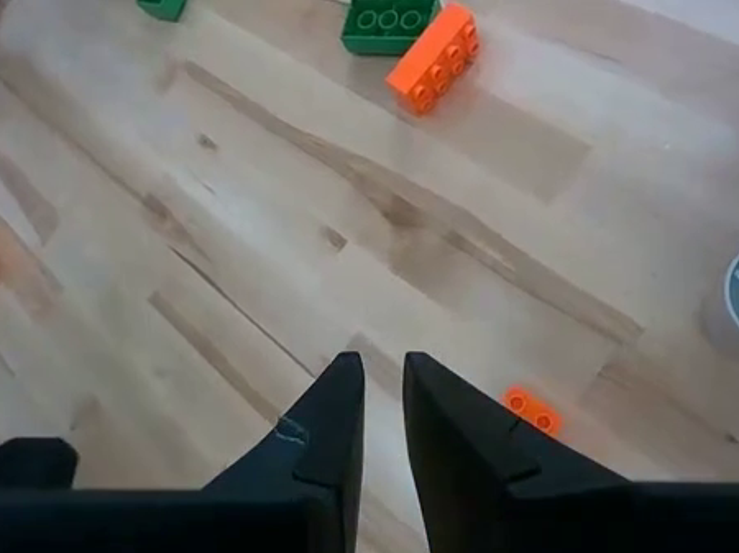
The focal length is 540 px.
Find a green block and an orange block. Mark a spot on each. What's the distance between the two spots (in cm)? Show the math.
Green block: pixel (386, 22), depth ≈ 36.4 cm
Orange block: pixel (434, 63), depth ≈ 33.3 cm
Difference across the image ≈ 4.9 cm
Depth difference = 36.4 - 33.3 = 3.1 cm
Total distance = sqrt(difference across the image^2 + depth difference^2) = sqrt(4.9^2 + 3.1^2) = 5.8 cm
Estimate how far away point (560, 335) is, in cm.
30.5
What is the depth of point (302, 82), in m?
0.40
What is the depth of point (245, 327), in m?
0.38
